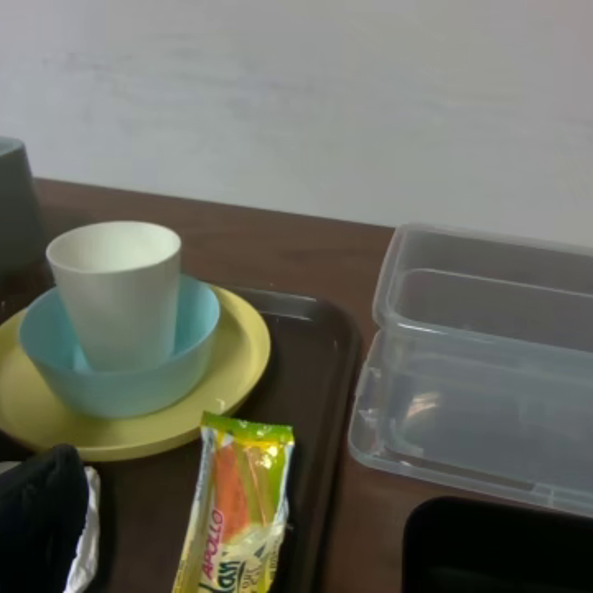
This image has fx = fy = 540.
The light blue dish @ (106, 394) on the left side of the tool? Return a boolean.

True

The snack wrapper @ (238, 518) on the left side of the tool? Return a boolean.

True

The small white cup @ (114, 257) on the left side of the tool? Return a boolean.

True

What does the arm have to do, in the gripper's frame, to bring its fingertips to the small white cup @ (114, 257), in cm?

Left: 14.3 cm, down: 4.8 cm and forward: 24.3 cm.

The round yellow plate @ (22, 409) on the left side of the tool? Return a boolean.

True

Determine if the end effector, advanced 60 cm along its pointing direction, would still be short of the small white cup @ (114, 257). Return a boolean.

False

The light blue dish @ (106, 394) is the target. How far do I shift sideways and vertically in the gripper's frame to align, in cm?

Left: 13.2 cm and down: 10.6 cm.

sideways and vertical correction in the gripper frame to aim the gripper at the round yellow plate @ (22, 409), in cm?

Left: 18.7 cm and down: 12.0 cm.

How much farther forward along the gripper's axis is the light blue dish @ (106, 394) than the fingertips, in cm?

~17.8 cm.

